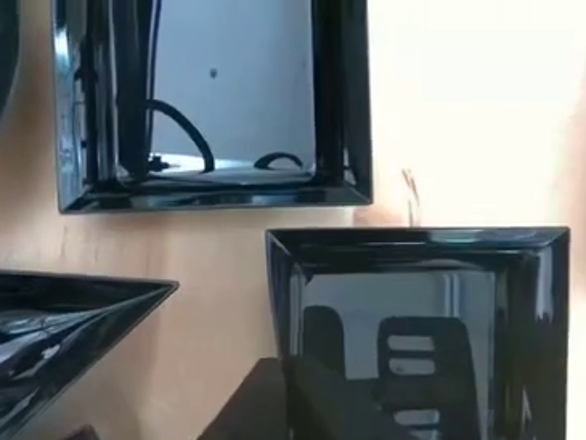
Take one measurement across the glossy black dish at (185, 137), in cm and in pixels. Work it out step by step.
True size ~ 6.3 cm
Opposite edges: (57, 106), (368, 97)
Size in pixels = sqrt((368 - 57)**2 + (106 - 97)**2) = 311 px
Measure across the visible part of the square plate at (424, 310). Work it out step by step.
True size ~ 5.8 cm
Opposite edges: (280, 354), (565, 354)
Size in pixels = 565 - 280 = 285 px
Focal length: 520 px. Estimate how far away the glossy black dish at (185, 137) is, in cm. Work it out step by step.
Distance from the camera = focal length * true size / size in pixels = 520 * 6.3 / 311 = 10.5 cm
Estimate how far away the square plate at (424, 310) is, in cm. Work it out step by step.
Distance from the camera = focal length * true size / size in pixels = 520 * 5.8 / 285 = 10.6 cm
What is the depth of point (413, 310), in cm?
11.0
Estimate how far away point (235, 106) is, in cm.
11.3
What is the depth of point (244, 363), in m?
0.121
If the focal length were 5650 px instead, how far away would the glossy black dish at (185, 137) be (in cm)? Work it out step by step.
Distance from the camera = focal length * true size / size in pixels = 5650 * 6.3 / 311 = 114.5 cm
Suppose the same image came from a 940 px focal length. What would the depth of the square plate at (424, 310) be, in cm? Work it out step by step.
Distance from the camera = focal length * true size / size in pixels = 940 * 5.8 / 285 = 19.1 cm
